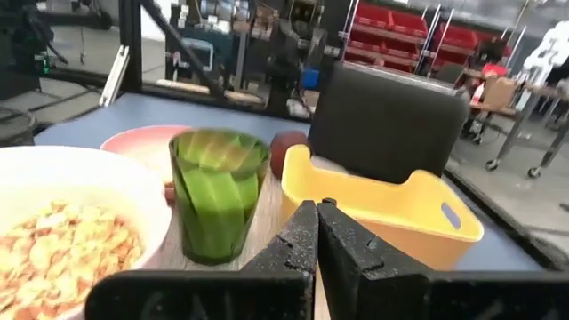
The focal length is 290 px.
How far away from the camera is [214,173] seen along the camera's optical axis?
216mm

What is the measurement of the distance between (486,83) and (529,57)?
37.5 centimetres

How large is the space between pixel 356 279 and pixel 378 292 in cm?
1.1

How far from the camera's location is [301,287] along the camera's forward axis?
0.034 metres

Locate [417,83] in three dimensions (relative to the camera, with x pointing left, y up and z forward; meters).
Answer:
(-0.191, 0.113, 0.415)

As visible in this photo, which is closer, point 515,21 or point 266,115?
point 266,115

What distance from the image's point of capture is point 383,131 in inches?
17.76

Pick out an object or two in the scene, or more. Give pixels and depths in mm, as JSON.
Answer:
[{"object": "cup", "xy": [216, 191], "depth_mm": 223}]

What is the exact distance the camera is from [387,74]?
1.422 feet

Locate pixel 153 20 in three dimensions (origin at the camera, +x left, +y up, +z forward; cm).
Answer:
(28.6, 30.4, 61.9)

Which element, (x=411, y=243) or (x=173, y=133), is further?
(x=173, y=133)

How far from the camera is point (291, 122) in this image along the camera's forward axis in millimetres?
705

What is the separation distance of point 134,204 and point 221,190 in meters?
0.070

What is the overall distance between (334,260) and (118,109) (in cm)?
62.3

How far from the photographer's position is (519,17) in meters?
3.646

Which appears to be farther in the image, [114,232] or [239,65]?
[239,65]

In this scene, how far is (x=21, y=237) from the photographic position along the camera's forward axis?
185 millimetres

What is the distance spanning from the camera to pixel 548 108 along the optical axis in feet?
10.810
